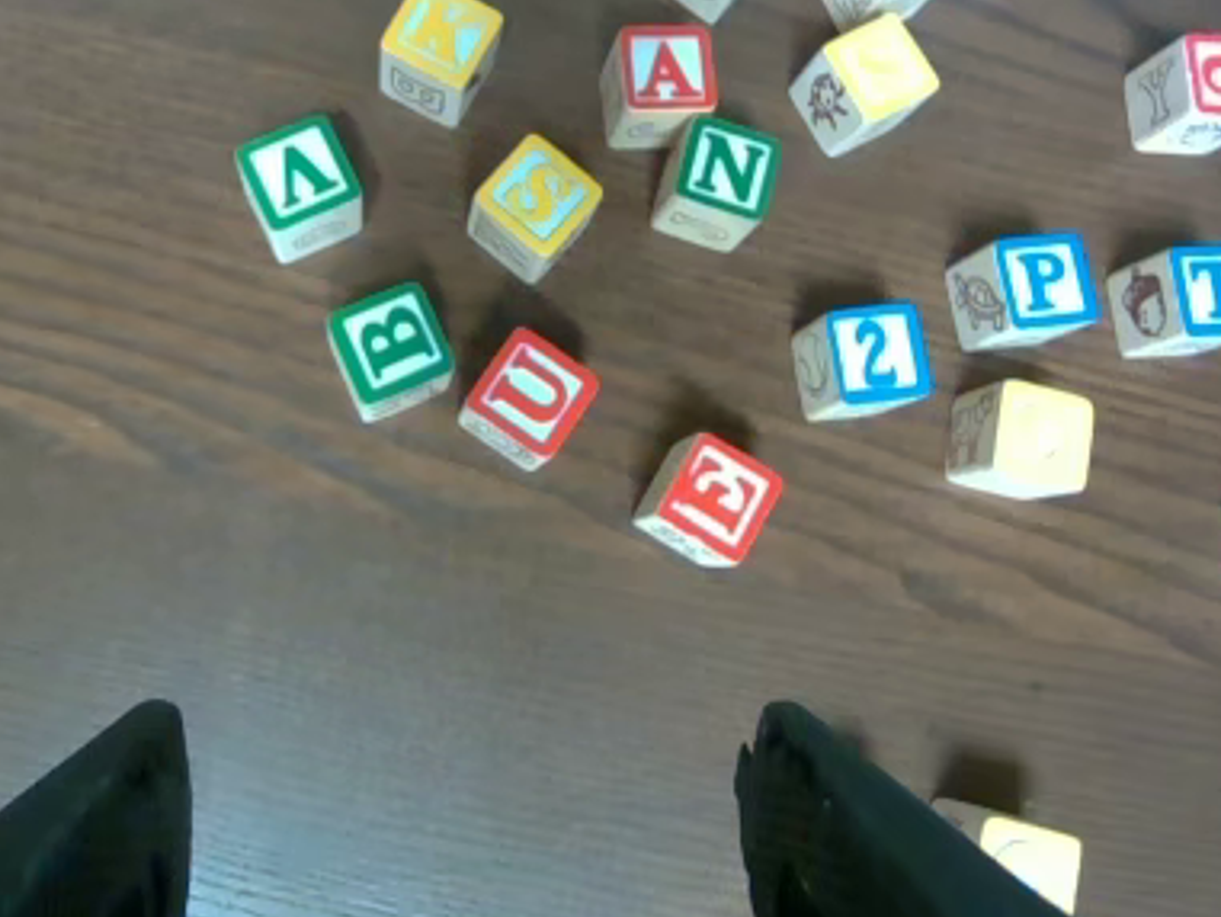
- On a centred gripper, which side is a bumper pad against the yellow-faced cube located at (x=1020, y=424) least needed, left or right?
- left
- If objects were handed over in order from the top of the image to the bottom, which of the yellow-faced cube located at (x=1020, y=424) or the red-lettered cube located at (x=658, y=84) would be handed over first?
- the red-lettered cube
- From the camera's view, which way should the yellow-faced cube located at (x=1020, y=424) not be slid if it is meant to get closer to the red-edged block located at (x=536, y=389) sideways: right or left?
- right
- Trimming the picture strip by strip from its top, does the red-edged block located at (x=536, y=389) survive longer than the red-lettered cube located at (x=658, y=84)?
- yes
- If a robot that mixes up left and right were told to grab the one on the right in this view, which of the red-lettered cube located at (x=658, y=84) or the yellow-topped cube located at (x=437, y=46) would it grab?
- the yellow-topped cube
- In standard pixel coordinates, does the yellow-topped cube located at (x=437, y=46) have a smaller x-coordinate than the red-lettered cube located at (x=658, y=84)?
- yes
